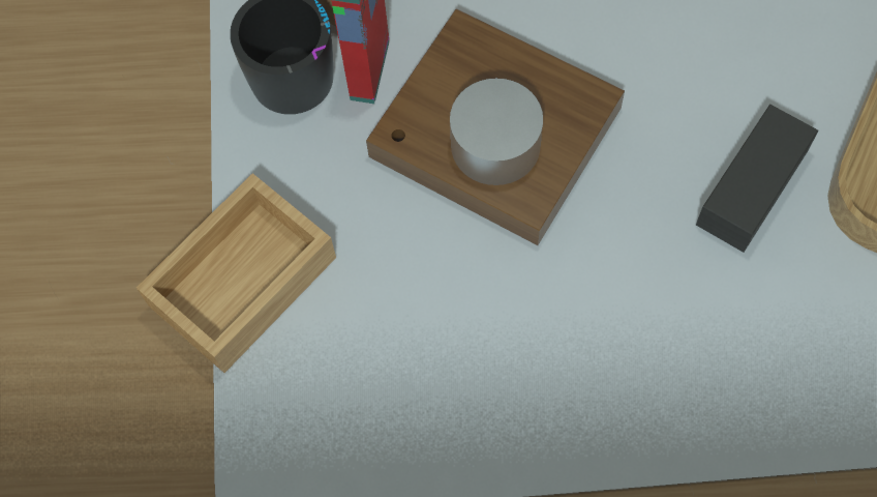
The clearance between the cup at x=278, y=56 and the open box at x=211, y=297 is 5 centimetres.
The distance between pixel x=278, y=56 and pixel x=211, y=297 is 16 centimetres.
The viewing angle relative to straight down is 23 deg.
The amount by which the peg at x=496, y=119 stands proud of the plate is 3 centimetres.
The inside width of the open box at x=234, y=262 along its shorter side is 5 centimetres.
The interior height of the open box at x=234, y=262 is 2 centimetres.
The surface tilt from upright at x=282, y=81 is 2 deg.
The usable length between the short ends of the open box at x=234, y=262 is 8 centimetres.
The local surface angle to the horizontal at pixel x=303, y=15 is 88 deg.
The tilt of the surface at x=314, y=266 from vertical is 0 deg.
